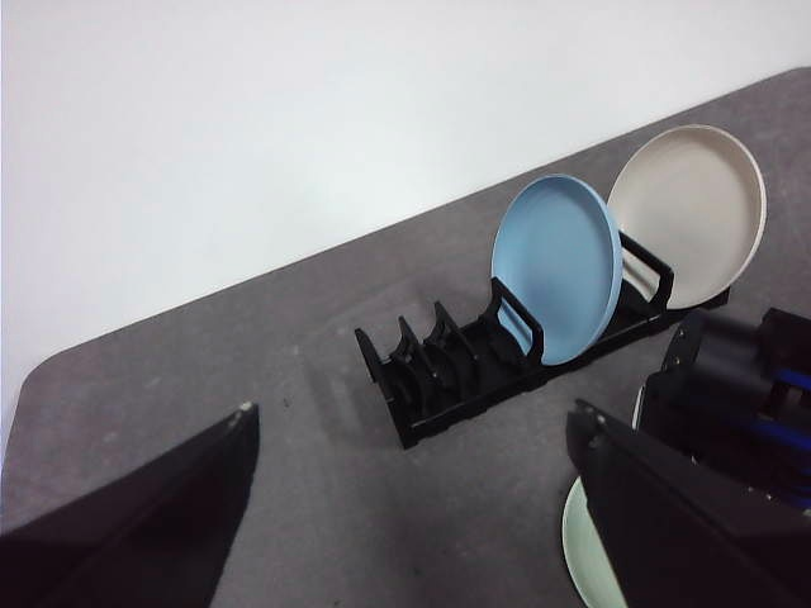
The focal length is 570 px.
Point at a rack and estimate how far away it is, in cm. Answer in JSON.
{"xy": [437, 380], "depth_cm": 59.0}
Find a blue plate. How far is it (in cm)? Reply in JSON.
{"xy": [555, 250], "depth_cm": 62.7}
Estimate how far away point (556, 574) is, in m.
0.48
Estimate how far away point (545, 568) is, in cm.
48.4
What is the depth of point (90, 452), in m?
0.68
